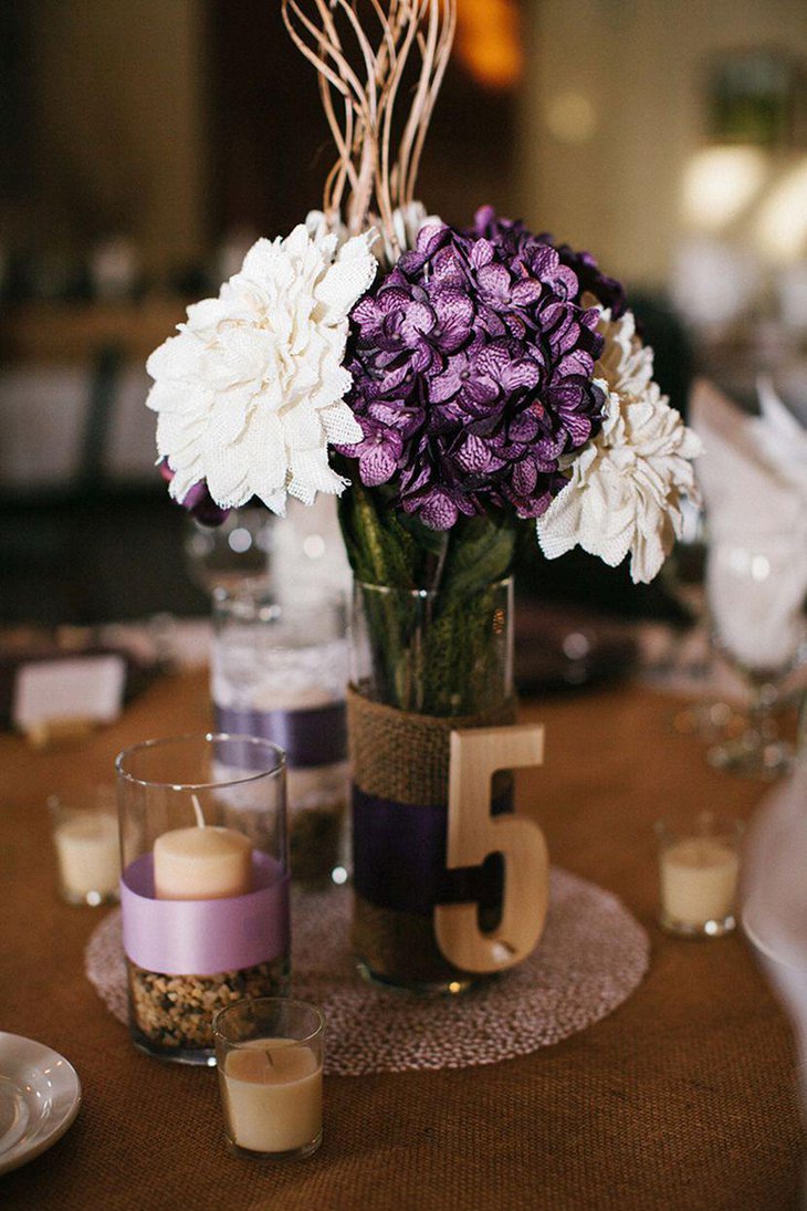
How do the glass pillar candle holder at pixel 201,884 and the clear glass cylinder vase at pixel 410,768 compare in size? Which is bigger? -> clear glass cylinder vase
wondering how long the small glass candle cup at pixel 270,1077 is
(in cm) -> 8.8
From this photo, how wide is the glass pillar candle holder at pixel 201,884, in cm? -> 9.8
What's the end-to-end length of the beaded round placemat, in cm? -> 34.2
